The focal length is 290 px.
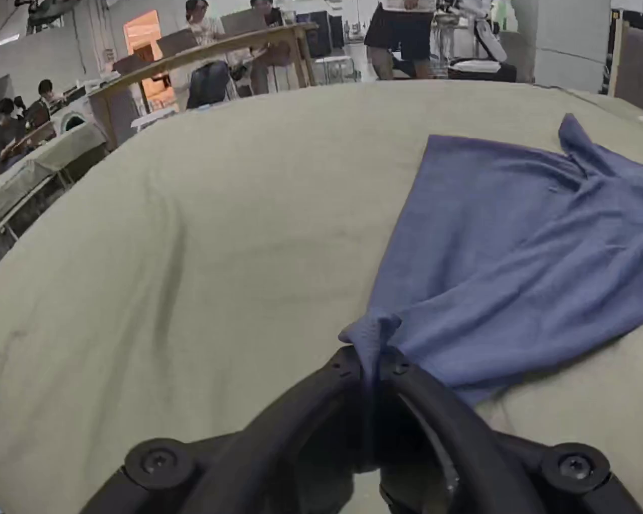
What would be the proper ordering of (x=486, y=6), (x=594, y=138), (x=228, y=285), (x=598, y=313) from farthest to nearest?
(x=486, y=6), (x=594, y=138), (x=228, y=285), (x=598, y=313)

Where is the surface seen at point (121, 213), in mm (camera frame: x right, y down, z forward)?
(-318, -58, 383)

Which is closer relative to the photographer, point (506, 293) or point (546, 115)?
point (506, 293)

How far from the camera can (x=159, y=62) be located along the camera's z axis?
4.442ft

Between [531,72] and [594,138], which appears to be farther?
[531,72]

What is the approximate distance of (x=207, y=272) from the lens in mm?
253

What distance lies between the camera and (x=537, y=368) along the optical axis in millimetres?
128

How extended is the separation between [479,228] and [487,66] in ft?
9.511

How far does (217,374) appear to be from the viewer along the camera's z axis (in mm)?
178

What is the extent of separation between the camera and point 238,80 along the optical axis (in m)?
2.086

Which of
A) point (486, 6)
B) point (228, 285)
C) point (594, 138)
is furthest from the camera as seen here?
point (486, 6)

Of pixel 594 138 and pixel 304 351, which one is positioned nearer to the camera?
pixel 304 351

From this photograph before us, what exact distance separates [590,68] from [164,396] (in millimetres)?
3898

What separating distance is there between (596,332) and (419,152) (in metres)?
0.312

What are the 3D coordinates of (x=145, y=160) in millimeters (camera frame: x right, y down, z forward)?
(-416, -208, 565)

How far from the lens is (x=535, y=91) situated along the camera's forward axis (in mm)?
623

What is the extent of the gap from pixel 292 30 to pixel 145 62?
4.278 ft

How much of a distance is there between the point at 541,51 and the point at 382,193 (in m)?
3.261

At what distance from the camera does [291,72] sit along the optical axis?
6.924 ft

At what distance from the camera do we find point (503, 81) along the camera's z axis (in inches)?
79.12

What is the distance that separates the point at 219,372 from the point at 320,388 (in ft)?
0.401

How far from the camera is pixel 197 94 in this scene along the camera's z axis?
208.7cm

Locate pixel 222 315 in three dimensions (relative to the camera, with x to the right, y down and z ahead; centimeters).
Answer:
(-7.7, 4.6, 21.4)
